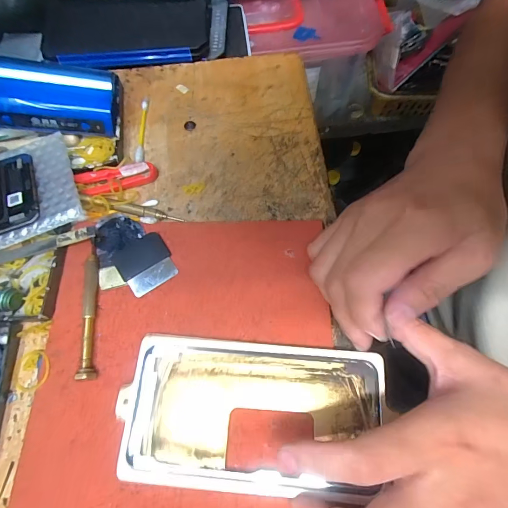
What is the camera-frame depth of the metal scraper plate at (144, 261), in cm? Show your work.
Edges: (121, 278), (168, 248)
Real span across the line of sight ≈ 4.2 cm
Span in the image = sqrt((168 - 121)^2 + (278 - 248)^2) = 56 px
Focal length ≈ 340 px
Distance = focal length * real span / span in the image = 340 * 4.2 / 56 = 25.5 cm
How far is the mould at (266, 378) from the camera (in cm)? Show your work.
Edges: (117, 399), (383, 423)
Real span across the line of sight ≈ 16.8 cm
Span in the image = sqrt((383 - 117)^2 + (423 - 399)^2) = 267 px
Distance = focal length * real span / span in the image = 340 * 16.8 / 267 = 21.4 cm
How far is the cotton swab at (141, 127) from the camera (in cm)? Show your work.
Edges: (144, 98), (138, 162)
Real span across the line of sight ≈ 5.8 cm
Span in the image = sqrt((144 - 138)^2 + (162 - 98)^2) = 64 px
Distance = focal length * real span / span in the image = 340 * 5.8 / 64 = 30.8 cm
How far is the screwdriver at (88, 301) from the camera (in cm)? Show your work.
Edges: (92, 240), (89, 379)
Real span across the line of sight ≈ 9.9 cm
Span in the image = sqrt((92 - 89)^2 + (379 - 240)^2) = 139 px
Distance = focal length * real span / span in the image = 340 * 9.9 / 139 = 24.2 cm
